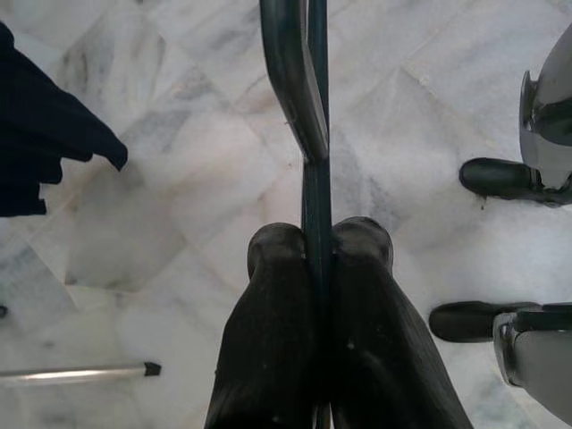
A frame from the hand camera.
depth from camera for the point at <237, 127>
approx. 80.1 cm
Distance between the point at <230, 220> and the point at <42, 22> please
approx. 79.3 cm
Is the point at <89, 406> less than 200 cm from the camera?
yes
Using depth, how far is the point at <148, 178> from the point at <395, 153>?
approx. 55.7 cm
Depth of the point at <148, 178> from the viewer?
approx. 84.8 cm
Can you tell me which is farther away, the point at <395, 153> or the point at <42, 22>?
the point at <42, 22>
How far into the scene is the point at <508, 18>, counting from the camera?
approx. 69.2 cm
